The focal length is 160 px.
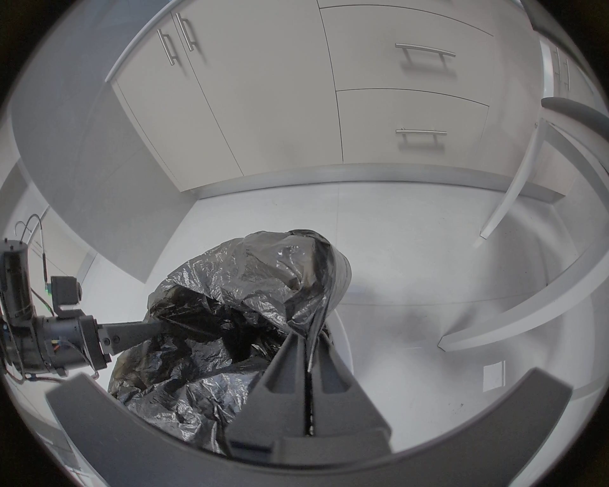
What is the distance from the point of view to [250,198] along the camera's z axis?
2.260 feet

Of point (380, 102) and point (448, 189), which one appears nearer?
point (380, 102)

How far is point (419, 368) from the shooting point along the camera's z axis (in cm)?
22.9

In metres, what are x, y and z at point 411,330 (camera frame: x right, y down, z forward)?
(0.222, 0.179, 0.279)

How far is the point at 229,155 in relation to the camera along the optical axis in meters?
0.521

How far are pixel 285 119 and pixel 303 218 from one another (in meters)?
0.313

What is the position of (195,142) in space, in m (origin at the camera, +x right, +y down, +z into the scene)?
(-0.405, -0.376, 0.475)

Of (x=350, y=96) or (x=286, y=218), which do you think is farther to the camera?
(x=286, y=218)

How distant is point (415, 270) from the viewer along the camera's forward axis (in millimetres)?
354

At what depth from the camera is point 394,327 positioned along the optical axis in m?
0.293

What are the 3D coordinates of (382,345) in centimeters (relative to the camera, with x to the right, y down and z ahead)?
(15.4, 20.2, 27.8)

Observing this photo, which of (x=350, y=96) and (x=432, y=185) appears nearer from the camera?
(x=350, y=96)

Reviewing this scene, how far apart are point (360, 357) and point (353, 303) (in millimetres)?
116

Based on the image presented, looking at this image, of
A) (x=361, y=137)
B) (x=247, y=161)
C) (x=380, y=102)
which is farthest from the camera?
(x=247, y=161)

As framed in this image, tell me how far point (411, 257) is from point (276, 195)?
0.534 metres

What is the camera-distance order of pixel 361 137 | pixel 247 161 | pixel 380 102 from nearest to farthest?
pixel 380 102 < pixel 361 137 < pixel 247 161

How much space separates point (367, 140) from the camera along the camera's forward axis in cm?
41.6

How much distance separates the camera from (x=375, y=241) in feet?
1.409

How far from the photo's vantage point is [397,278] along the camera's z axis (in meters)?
0.354

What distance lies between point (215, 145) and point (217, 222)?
12.10 inches

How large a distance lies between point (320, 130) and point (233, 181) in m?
0.456

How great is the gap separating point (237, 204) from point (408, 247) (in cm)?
67.0

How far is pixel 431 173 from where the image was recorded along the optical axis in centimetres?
47.8
